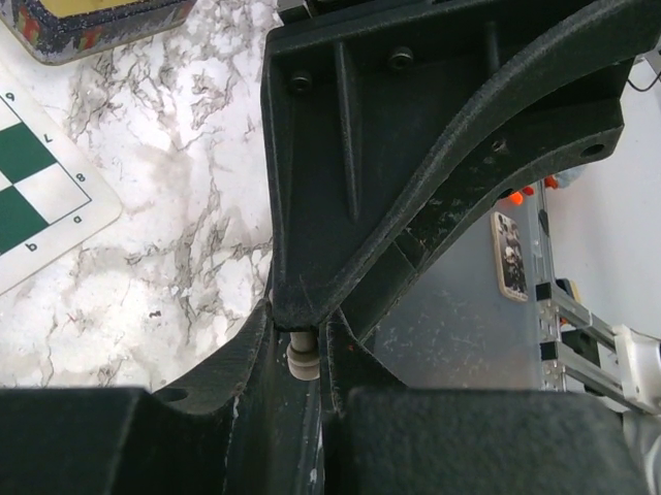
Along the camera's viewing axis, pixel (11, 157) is 32 centimetres out.
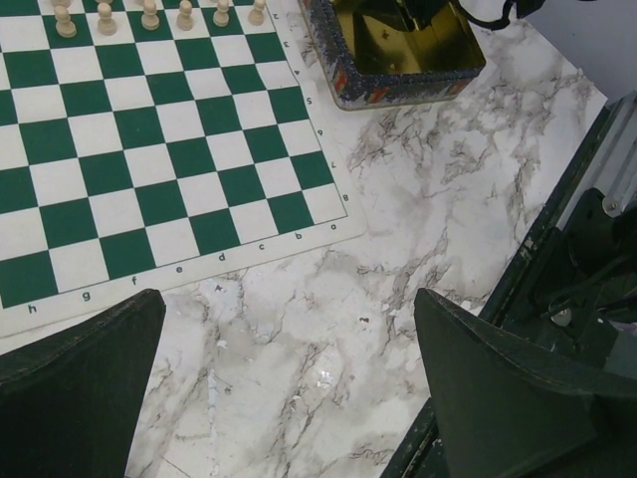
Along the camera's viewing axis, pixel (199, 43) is 43 centimetres out.
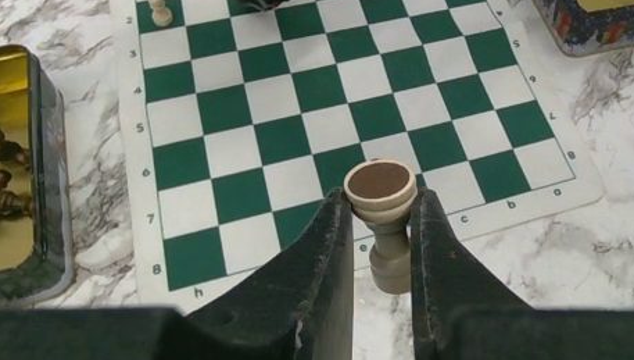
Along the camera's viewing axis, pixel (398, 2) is 52 centimetres out.
